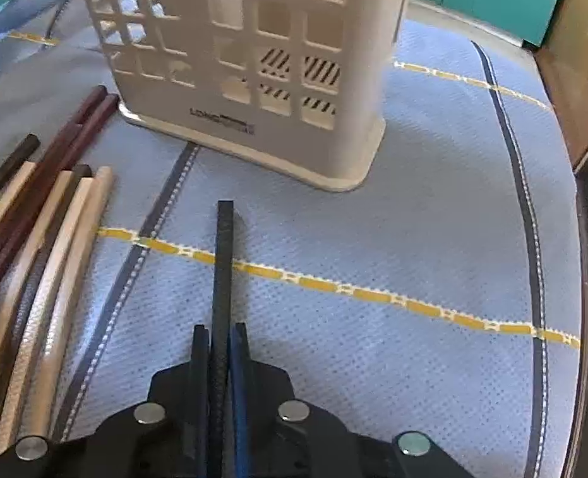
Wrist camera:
Prompt: Judge whether point [35, 114] lies more than 0.3 meters away from the camera.
Response: No

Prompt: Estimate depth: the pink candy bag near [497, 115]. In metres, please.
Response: I don't see a pink candy bag.

Prompt: Which one's further back, the black chopstick near [224, 258] or point [386, 448]?
Response: the black chopstick near [224, 258]

